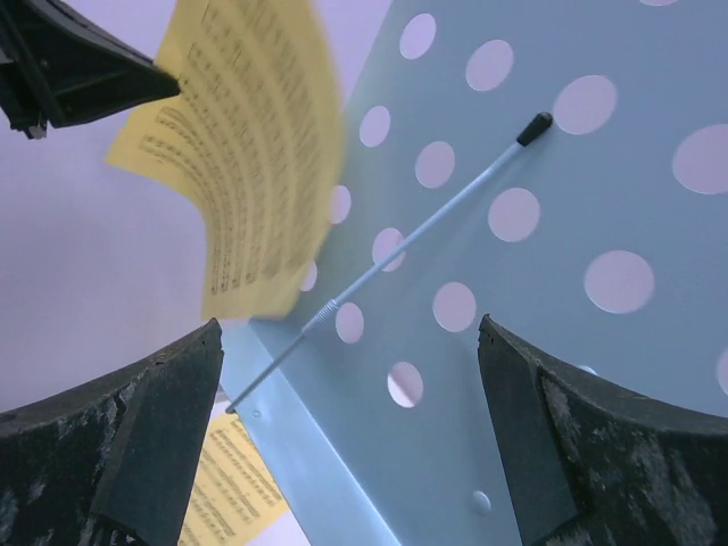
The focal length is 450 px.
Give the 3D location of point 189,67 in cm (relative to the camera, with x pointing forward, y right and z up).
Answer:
(29.9, -12.0, 14.0)

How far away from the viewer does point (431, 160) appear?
0.621ft

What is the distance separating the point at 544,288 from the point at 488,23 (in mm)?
106

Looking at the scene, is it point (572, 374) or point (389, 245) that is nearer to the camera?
point (572, 374)

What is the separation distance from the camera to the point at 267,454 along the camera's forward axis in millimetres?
210

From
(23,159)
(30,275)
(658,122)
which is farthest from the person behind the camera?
(30,275)

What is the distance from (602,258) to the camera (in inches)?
5.62

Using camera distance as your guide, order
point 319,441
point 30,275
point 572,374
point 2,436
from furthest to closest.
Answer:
point 30,275 → point 319,441 → point 572,374 → point 2,436

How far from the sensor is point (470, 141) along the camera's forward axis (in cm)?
17.7

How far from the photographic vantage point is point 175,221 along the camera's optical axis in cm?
65.5

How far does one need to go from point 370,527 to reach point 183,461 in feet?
0.370

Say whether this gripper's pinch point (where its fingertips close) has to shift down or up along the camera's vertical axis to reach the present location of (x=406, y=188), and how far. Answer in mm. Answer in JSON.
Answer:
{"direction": "up", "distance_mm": 58}

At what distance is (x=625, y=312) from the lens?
13.7 centimetres

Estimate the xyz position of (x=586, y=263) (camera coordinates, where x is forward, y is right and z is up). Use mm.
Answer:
(146, 72, 4)

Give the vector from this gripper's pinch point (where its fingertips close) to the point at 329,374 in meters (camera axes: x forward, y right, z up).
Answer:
(0.078, -0.013, -0.031)

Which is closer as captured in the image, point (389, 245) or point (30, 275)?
point (389, 245)

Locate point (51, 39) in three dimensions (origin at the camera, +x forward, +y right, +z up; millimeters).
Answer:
(265, -190, 142)

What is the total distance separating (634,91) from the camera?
13.9cm

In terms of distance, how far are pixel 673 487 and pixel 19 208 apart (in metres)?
0.692

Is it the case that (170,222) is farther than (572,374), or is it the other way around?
(170,222)

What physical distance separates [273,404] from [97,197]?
1.637 feet

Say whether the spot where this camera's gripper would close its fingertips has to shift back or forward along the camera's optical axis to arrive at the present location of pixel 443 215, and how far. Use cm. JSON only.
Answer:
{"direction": "forward", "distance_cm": 3.4}

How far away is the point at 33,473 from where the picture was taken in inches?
2.54

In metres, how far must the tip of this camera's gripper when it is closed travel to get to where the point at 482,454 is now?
0.072

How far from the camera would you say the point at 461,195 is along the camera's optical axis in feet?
0.582

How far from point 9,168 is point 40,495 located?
2.013 ft

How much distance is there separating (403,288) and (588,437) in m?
0.125
